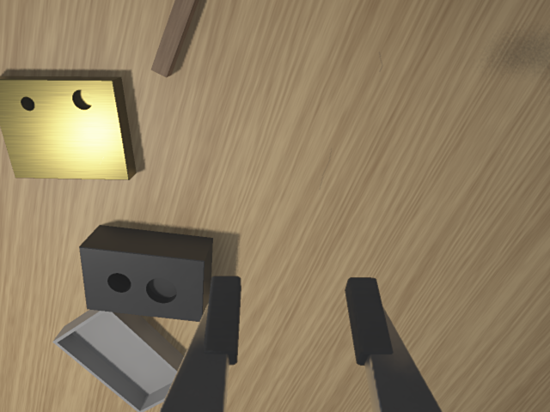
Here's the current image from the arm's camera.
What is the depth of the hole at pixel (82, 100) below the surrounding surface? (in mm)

6 mm

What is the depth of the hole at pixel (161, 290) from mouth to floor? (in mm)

6 mm

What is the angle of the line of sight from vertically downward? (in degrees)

26 deg

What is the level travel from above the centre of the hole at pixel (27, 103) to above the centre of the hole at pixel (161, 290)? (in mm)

137 mm

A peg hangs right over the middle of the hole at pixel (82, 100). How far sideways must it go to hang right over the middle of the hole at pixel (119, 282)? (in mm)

115 mm

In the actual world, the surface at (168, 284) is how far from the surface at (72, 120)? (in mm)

118 mm

